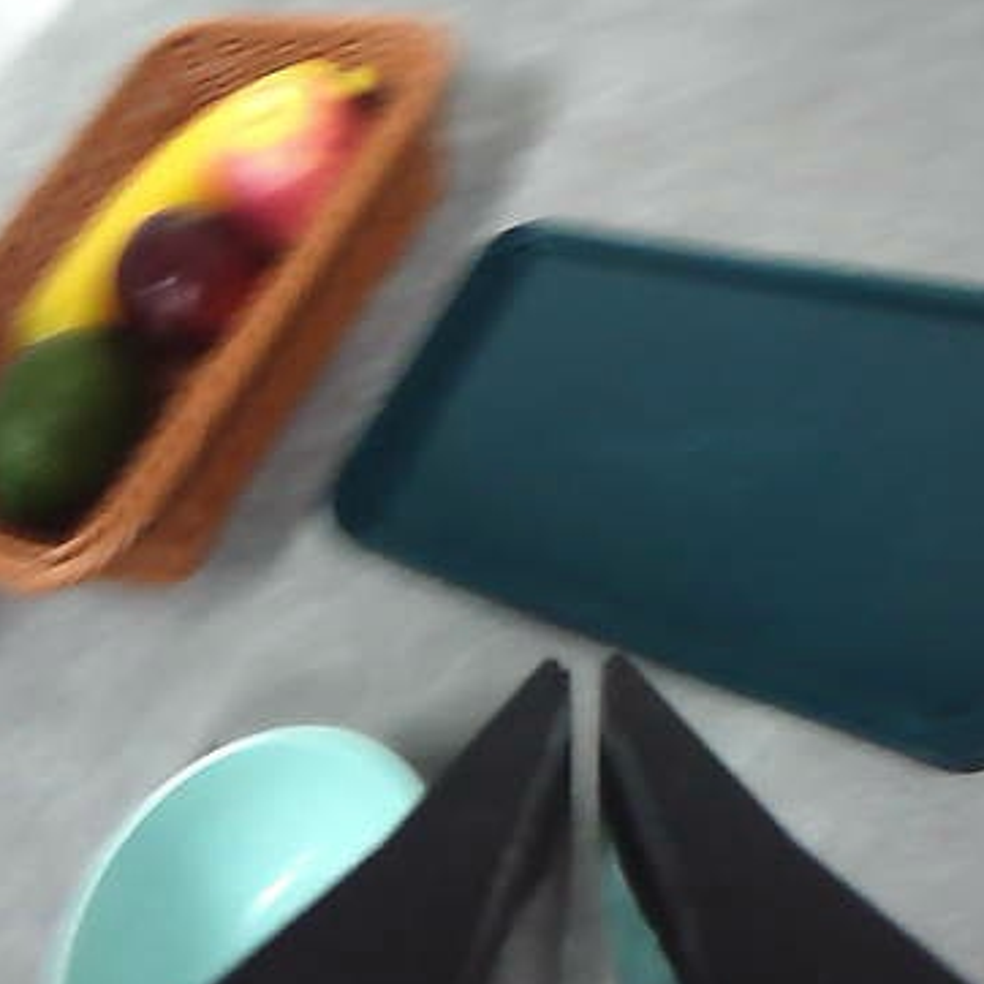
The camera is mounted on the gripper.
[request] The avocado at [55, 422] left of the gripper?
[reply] Yes
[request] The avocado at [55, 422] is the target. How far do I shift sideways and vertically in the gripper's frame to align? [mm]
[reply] The alignment correction needed for the avocado at [55, 422] in gripper coordinates is 205 mm left and 110 mm down.
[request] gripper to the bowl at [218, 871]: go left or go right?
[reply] That's left.
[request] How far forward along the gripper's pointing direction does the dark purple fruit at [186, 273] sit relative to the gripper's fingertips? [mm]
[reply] 386 mm or so.
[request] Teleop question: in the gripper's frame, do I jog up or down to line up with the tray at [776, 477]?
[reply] To aim directly at the tray at [776, 477], the end effector must shift, in its own frame, down.
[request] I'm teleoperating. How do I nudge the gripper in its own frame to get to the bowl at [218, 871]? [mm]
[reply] In the end effector's own frame, reaching the bowl at [218, 871] takes a move of 110 mm left, 196 mm down and 194 mm forward.
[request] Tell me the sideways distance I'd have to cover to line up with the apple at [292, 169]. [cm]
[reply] For the apple at [292, 169]: 12.1 cm left.
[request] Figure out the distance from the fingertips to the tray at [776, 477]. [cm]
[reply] The gap is 29.3 cm.
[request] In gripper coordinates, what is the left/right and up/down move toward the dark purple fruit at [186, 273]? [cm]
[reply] The gripper should go 16.1 cm left and 6.0 cm down.
